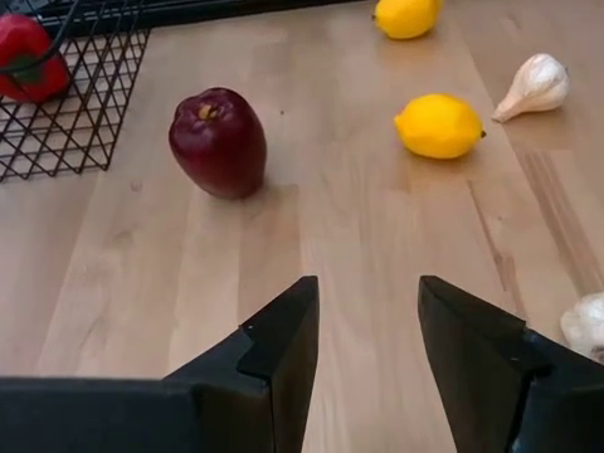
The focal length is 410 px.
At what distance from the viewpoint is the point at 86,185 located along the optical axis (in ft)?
1.269

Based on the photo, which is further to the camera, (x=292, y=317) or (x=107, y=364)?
(x=107, y=364)

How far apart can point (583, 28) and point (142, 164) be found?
478 mm

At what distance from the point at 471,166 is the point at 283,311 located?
0.297m

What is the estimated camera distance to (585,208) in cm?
29.5

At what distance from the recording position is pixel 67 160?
0.409 metres

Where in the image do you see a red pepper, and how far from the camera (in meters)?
[13,53], 0.422 meters

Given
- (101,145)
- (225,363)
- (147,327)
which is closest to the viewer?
(225,363)

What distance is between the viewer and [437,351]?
0.310ft

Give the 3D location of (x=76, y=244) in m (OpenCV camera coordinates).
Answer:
(-0.185, 0.015, 0.349)

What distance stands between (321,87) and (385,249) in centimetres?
20.1

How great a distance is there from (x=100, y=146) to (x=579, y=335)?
0.429 meters

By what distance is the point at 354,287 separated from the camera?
0.949 feet

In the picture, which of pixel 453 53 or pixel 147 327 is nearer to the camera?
pixel 147 327

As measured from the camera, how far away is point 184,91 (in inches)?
17.56

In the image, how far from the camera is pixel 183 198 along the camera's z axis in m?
0.361

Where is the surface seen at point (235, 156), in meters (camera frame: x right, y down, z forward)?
(-0.048, -0.051, 0.304)

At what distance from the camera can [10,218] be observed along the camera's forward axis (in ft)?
1.236
